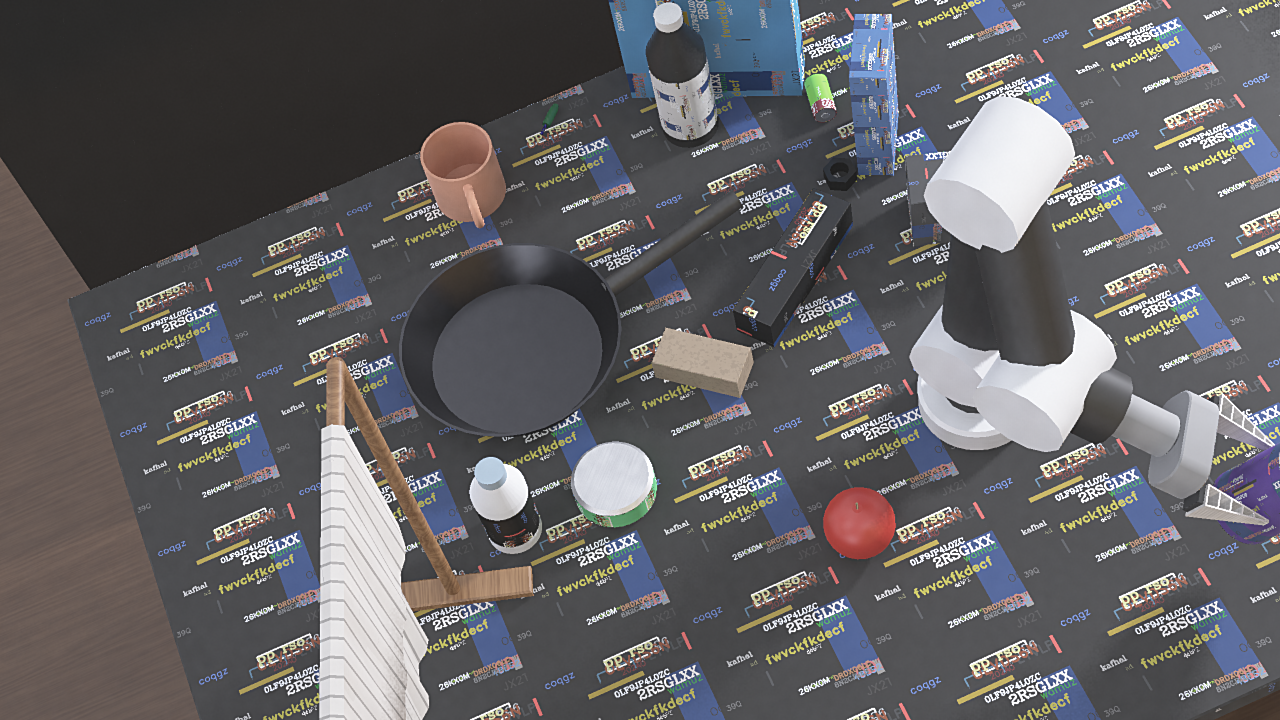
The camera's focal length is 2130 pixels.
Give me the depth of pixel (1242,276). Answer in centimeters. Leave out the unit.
222
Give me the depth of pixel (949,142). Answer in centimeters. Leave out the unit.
236
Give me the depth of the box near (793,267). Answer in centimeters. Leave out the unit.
225
